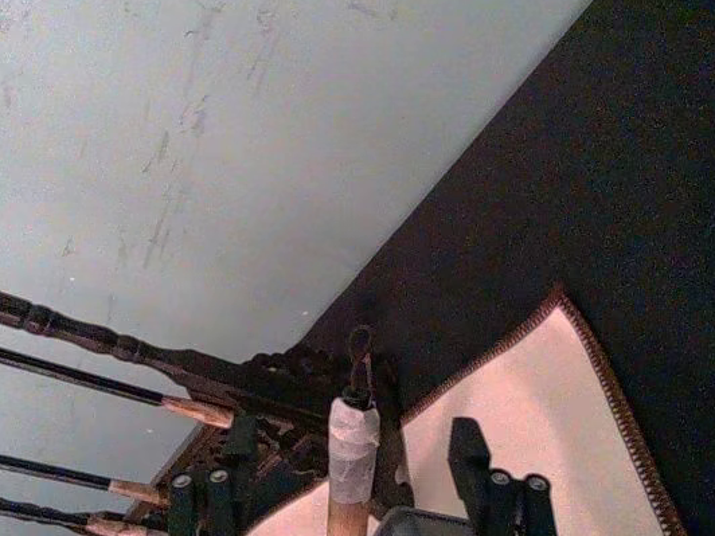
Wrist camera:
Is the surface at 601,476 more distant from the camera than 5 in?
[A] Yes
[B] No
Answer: A
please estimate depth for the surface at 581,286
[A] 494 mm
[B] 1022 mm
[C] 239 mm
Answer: C
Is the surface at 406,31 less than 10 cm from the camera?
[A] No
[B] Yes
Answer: A
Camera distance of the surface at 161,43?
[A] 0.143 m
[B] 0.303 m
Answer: B
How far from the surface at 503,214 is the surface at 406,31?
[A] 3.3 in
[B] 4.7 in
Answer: B
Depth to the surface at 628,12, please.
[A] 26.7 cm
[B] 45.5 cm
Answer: A
